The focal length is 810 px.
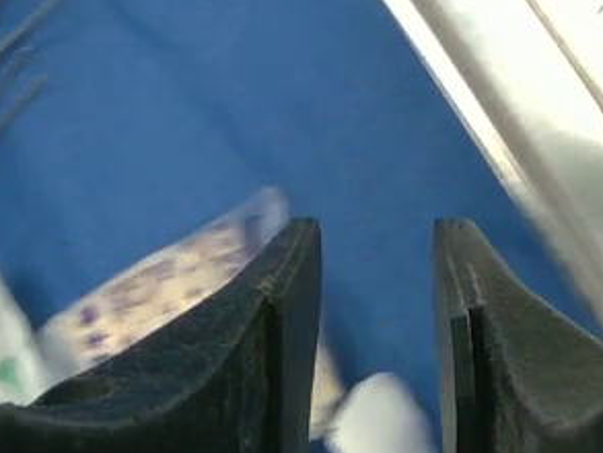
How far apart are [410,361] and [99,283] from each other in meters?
0.11

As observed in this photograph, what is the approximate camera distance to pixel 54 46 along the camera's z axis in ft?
1.03

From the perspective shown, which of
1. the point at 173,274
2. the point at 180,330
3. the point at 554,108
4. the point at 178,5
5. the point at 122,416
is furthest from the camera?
the point at 178,5

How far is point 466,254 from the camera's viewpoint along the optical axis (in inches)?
4.70

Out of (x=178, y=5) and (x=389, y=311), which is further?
(x=178, y=5)

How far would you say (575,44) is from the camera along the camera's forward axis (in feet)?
0.80

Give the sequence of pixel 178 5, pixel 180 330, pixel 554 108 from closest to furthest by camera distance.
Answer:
pixel 180 330
pixel 554 108
pixel 178 5

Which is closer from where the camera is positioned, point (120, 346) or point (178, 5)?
point (120, 346)

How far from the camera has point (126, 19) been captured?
0.996 feet

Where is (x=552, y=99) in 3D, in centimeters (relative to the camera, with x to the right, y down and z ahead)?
(7.9, -4.0, 24.7)

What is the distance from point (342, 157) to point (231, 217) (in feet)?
0.14

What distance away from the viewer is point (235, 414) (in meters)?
0.08

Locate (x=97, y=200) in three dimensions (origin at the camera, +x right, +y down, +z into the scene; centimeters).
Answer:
(-7.2, -1.0, 30.4)

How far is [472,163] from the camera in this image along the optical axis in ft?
0.84

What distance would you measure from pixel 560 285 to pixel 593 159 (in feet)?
0.13

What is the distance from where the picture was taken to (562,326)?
92 mm

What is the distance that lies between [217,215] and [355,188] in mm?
50

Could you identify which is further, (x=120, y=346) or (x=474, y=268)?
(x=120, y=346)

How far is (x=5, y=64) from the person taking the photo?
32.1 centimetres

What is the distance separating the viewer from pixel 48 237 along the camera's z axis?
312 mm

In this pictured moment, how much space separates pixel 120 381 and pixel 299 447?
5.3 centimetres

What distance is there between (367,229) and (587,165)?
7.4cm

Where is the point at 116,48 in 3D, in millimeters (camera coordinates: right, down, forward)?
(-68, -66, 305)
